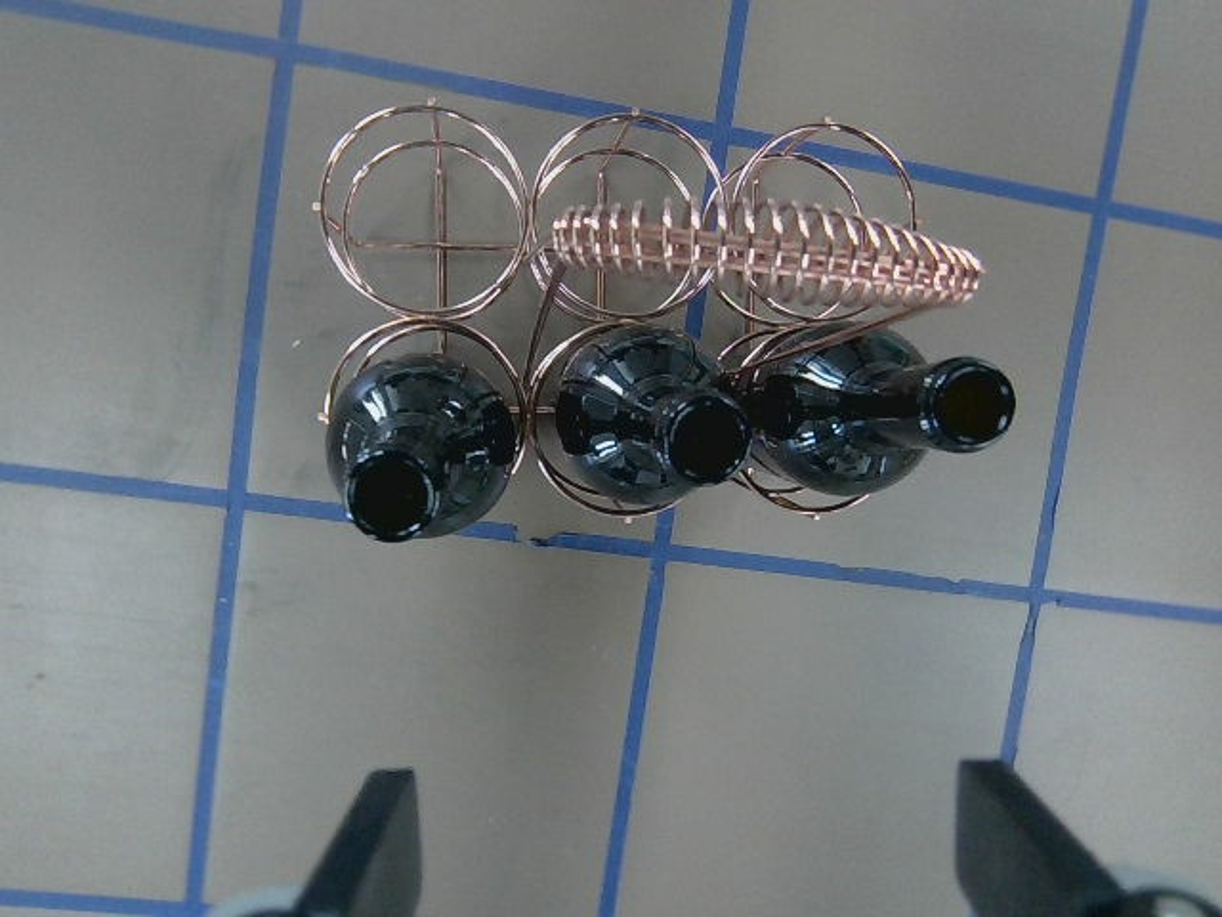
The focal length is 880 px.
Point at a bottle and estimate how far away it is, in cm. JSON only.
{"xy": [392, 415], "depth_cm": 31.1}
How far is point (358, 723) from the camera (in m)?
0.503
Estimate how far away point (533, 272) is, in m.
0.488
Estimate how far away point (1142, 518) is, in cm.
54.8
